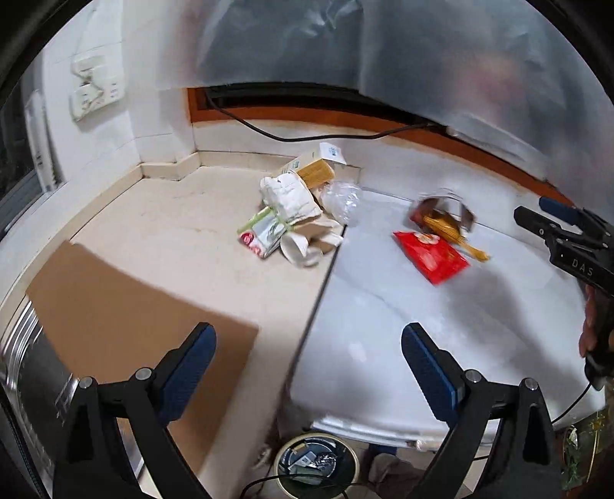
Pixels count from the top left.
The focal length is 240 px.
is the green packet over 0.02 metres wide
yep

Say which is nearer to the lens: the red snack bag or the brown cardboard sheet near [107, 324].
brown cardboard sheet

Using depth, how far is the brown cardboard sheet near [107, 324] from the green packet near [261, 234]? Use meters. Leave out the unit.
0.240

